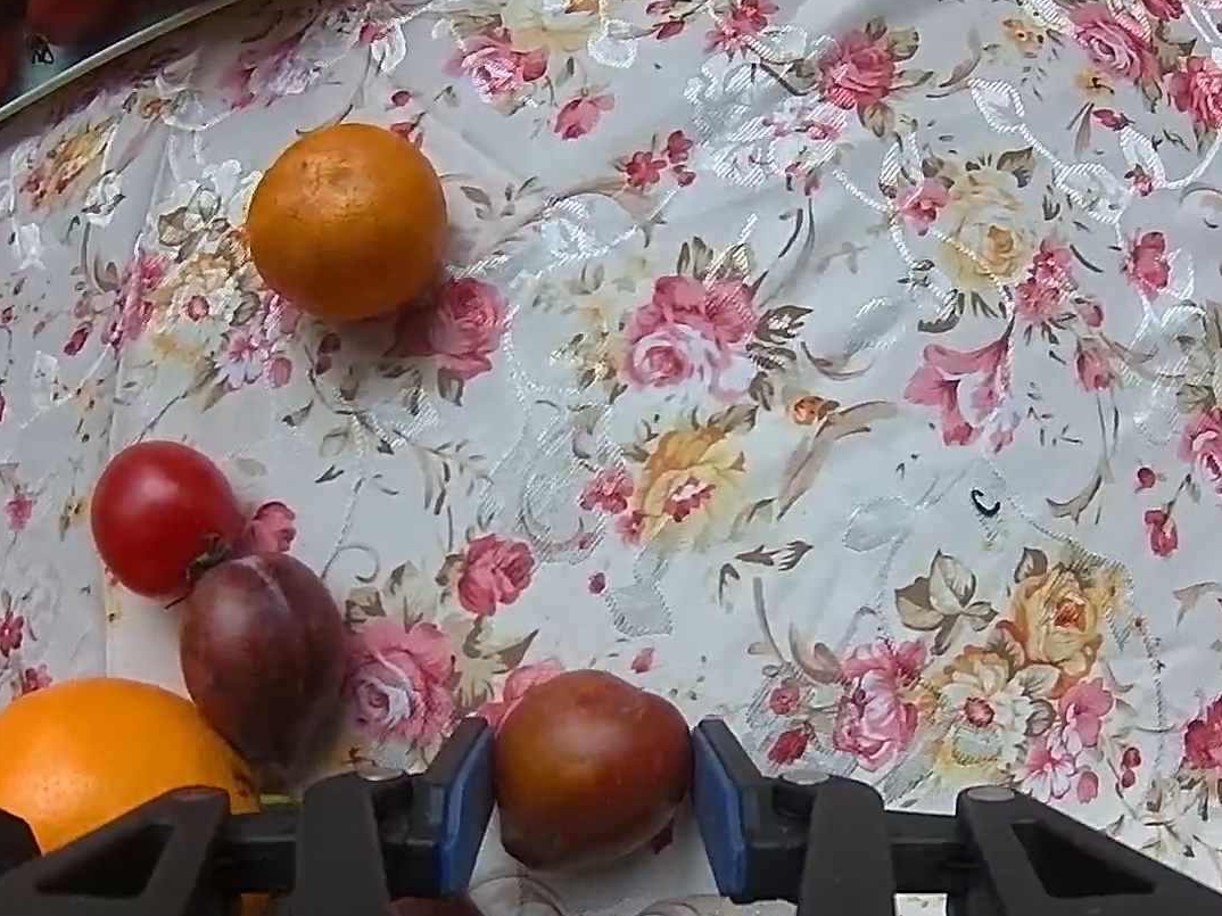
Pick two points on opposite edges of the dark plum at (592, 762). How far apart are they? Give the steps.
Physical span ≈ 3.1 cm
Opposite edges: (580, 670), (605, 861)
Span in the image = √((605 - 580)² + (861 - 670)²) = 193 px
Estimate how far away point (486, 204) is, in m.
0.182
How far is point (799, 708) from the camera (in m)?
0.169
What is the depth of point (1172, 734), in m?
0.161
